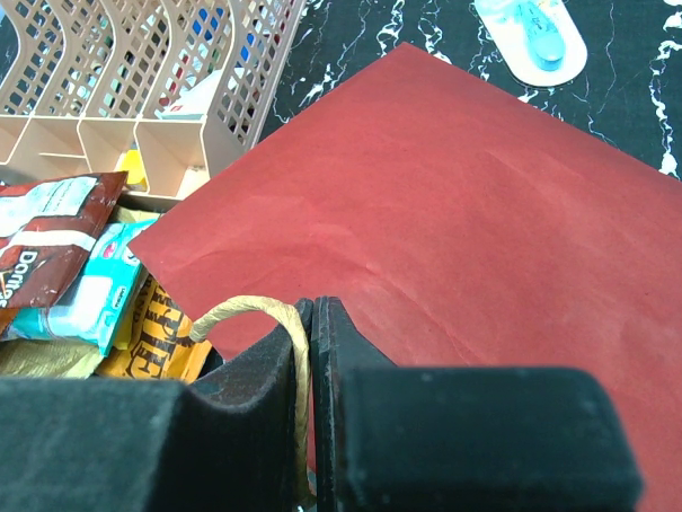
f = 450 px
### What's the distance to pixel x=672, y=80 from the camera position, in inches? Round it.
Pixel x=672, y=80 sits about 15 inches away.

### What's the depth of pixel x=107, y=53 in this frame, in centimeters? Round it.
58 centimeters, roughly.

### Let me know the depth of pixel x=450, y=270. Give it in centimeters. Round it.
Maybe 21 centimeters.

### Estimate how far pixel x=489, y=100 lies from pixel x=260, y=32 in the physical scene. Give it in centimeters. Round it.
Approximately 30 centimeters.

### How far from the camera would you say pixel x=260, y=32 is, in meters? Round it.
The camera is 0.48 meters from pixel x=260, y=32.

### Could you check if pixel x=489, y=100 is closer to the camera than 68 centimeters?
Yes.

